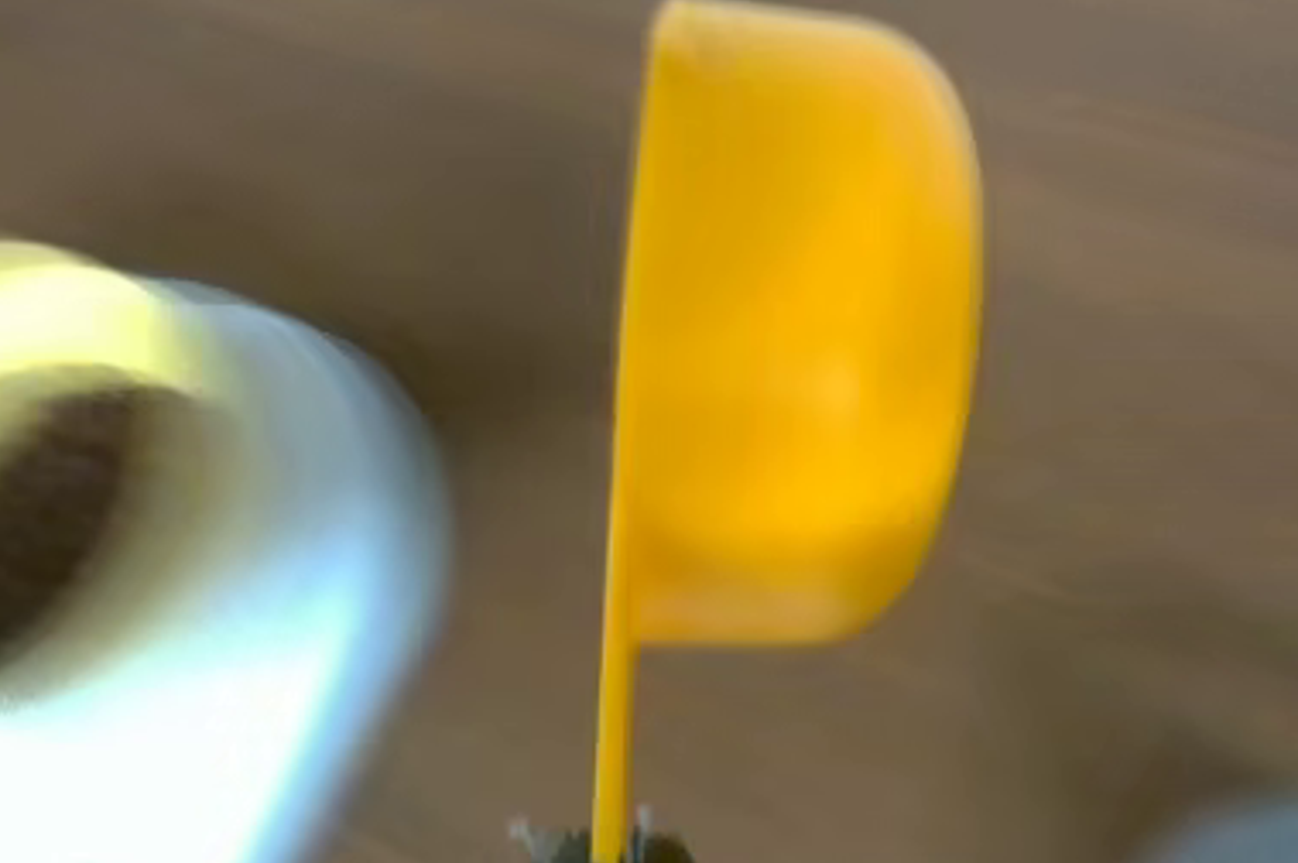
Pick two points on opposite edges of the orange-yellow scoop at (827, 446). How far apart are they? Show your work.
Physical size: about 3.3 cm
Edge pixels: (617, 432), (956, 455)
Size in the image = sqrt((956 - 617)^2 + (455 - 432)^2) = 340 px
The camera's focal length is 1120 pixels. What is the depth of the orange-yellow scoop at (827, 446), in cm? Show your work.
Depth = focal length * physical size / size in the image = 1120 * 3.3 / 340 = 10.9 cm
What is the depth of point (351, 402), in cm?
31.3
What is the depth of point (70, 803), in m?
0.297
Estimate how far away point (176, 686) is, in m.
0.296
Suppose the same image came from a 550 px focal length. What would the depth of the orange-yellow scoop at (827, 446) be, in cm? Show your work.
Depth = focal length * physical size / size in the image = 550 * 3.3 / 340 = 5.3 cm
